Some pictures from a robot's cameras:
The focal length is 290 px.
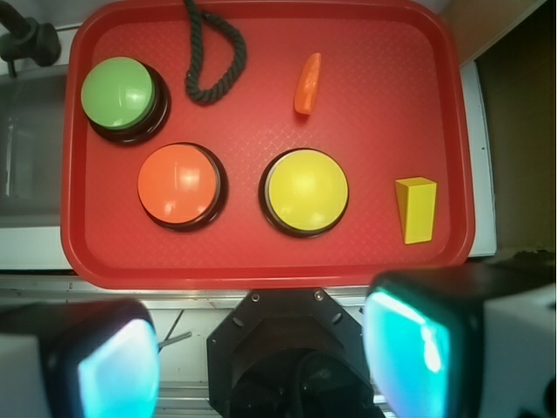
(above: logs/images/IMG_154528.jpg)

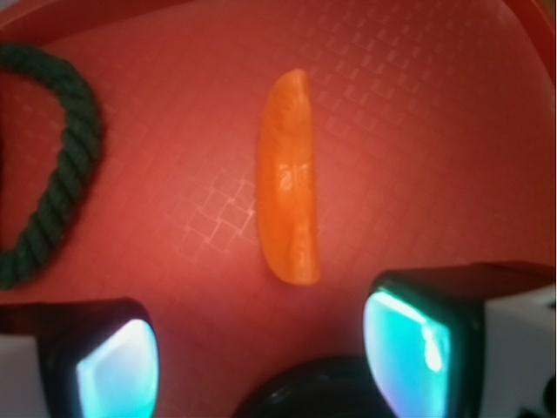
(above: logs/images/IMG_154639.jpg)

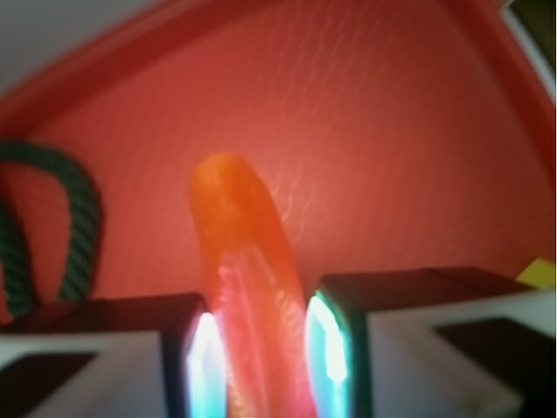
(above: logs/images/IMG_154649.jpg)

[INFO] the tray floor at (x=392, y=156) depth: 14.6 centimetres
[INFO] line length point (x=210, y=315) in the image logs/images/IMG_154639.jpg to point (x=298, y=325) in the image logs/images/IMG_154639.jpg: 3.4 centimetres
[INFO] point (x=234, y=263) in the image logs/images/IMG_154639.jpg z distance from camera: 11.2 centimetres
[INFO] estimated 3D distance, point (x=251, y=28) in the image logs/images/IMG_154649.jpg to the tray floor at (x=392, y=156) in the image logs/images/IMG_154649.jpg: 10.2 centimetres
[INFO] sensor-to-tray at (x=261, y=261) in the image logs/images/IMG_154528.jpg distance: 29.5 centimetres
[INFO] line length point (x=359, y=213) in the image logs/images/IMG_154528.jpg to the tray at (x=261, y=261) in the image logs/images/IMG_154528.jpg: 11.4 centimetres
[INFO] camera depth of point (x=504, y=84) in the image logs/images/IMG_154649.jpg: 14.2 centimetres
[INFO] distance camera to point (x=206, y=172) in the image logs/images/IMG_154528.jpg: 26.3 centimetres
